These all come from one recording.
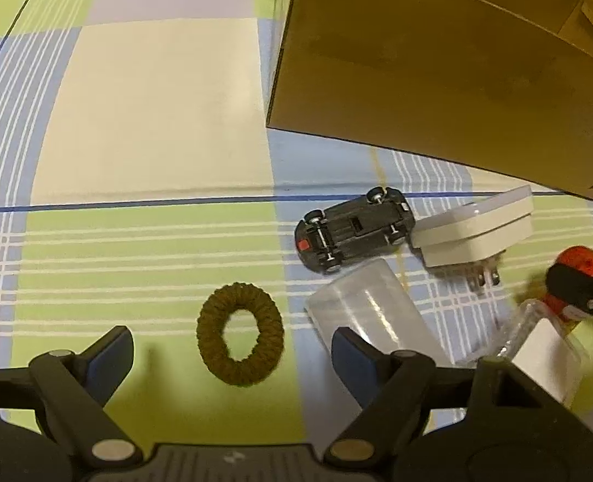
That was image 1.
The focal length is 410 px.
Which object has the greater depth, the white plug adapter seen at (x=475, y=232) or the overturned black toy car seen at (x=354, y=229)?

Of the pair the white plug adapter seen at (x=475, y=232) and the overturned black toy car seen at (x=354, y=229), the one farther out is the overturned black toy car.

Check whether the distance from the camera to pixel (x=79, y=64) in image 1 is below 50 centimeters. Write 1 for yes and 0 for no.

1

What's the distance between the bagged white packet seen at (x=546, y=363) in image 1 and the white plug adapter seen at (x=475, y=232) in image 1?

From the bagged white packet seen at (x=546, y=363) in image 1 to the white plug adapter seen at (x=475, y=232) in image 1 it is 8.7 centimeters.

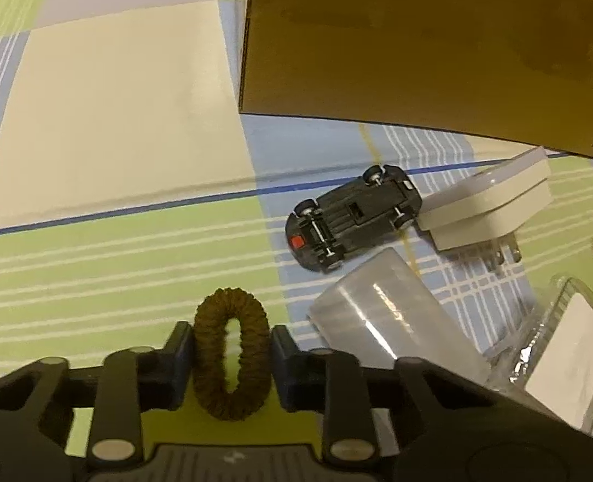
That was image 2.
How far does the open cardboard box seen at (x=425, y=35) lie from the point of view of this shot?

The depth of the open cardboard box seen at (x=425, y=35) is 17.4 centimeters.

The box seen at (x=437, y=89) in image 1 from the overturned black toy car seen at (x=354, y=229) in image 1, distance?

In the real scene, the box seen at (x=437, y=89) in image 1 and the overturned black toy car seen at (x=354, y=229) in image 1 are separated by 9.4 centimeters, point to point.

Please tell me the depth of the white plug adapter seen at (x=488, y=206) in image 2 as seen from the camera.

The camera is separated from the white plug adapter seen at (x=488, y=206) in image 2 by 16.0 centimeters.

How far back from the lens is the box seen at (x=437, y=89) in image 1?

The range from the camera to the box seen at (x=437, y=89) in image 1 is 21.3 centimeters.

